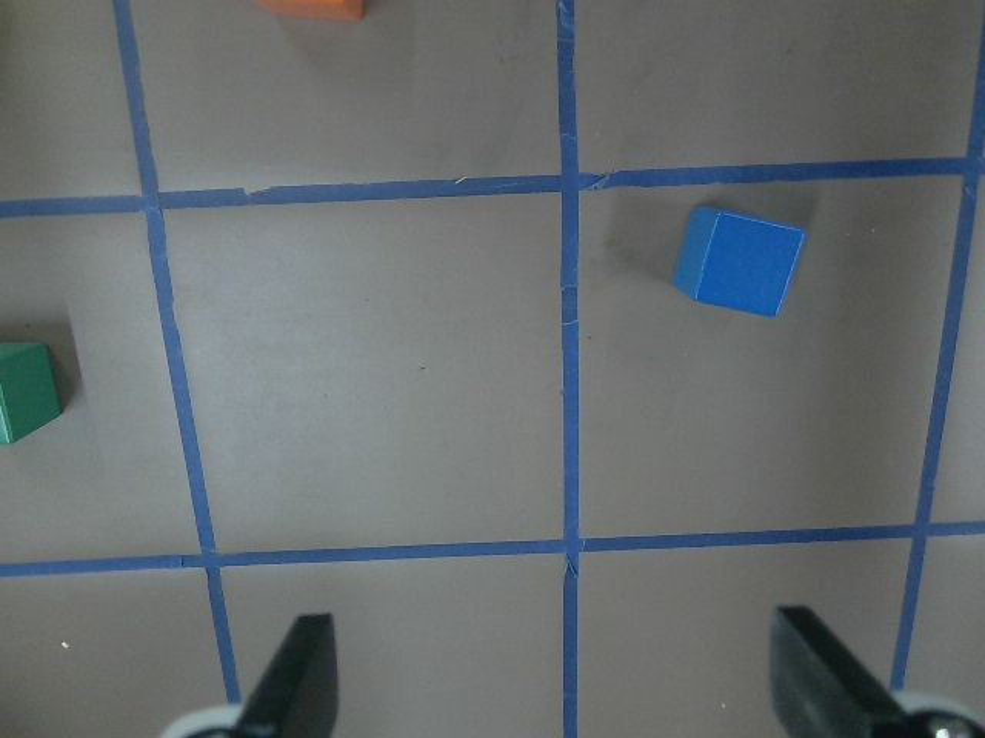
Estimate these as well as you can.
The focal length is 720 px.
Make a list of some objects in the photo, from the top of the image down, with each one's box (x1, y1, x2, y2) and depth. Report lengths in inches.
blue cube: [674, 206, 805, 317], 15.0 in
green cube: [0, 343, 62, 444], 16.6 in

